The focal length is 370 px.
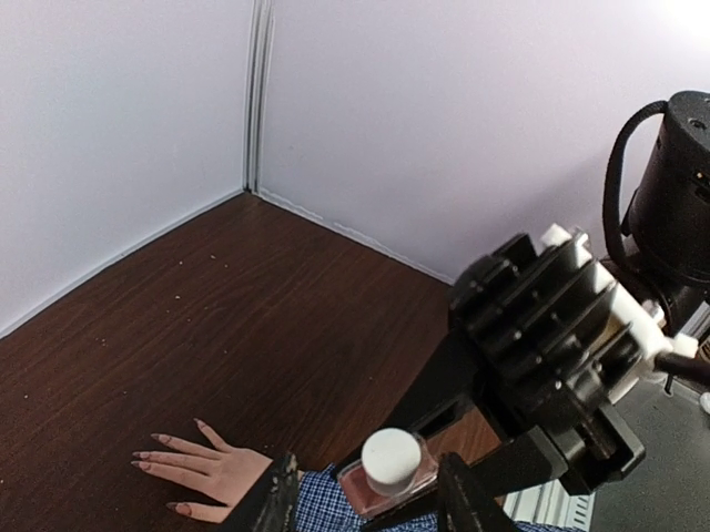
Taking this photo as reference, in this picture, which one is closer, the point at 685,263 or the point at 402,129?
the point at 685,263

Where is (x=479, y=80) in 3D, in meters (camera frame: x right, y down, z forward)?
(0.185, -0.318, 0.527)

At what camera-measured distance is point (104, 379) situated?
0.396m

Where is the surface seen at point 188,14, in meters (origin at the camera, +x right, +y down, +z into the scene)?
(-0.310, -0.460, 0.494)

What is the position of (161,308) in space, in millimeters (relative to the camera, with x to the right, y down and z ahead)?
(-310, 48, 511)

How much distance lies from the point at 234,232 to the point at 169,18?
423mm

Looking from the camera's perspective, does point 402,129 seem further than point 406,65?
Yes

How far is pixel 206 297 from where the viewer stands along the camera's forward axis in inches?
21.54

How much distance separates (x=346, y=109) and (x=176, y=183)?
0.364 m

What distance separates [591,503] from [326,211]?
0.728m

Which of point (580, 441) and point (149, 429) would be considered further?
point (149, 429)

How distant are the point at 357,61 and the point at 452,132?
0.721ft

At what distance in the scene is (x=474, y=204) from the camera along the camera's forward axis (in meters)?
0.636

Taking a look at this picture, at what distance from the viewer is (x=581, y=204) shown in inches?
21.14

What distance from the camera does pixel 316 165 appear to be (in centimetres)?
76.0

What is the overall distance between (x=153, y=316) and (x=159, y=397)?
14.4cm

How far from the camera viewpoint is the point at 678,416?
493 millimetres

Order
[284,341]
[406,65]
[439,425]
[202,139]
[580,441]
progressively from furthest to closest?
[202,139] → [406,65] → [284,341] → [439,425] → [580,441]

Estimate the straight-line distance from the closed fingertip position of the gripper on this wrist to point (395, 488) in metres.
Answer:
0.013

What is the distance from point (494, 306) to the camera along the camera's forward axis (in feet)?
0.212

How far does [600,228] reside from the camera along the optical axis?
536 mm

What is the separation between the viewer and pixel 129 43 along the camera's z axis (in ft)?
1.414

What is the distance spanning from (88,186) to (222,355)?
1.195 ft

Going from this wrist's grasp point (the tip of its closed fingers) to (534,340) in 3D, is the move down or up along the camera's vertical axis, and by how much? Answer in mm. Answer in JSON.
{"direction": "up", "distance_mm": 41}

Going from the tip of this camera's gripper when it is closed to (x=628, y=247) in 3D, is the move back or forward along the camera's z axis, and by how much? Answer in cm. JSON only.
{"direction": "forward", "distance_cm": 4.6}

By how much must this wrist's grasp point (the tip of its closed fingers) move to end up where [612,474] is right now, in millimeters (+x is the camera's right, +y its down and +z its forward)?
(87, 18, 7)

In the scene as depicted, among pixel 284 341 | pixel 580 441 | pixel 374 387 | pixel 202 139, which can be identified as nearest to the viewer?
pixel 580 441
